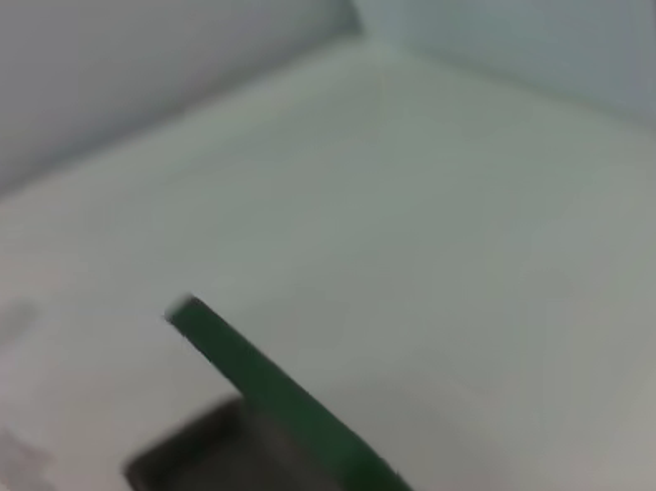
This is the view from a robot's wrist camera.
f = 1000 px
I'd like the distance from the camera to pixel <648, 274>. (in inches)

21.0in

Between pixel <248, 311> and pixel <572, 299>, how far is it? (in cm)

20.1cm

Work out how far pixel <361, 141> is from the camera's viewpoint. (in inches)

30.8in

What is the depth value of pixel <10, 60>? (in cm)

82.0cm

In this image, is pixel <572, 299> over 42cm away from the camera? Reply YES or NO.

YES

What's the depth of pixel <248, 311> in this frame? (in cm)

62.4cm

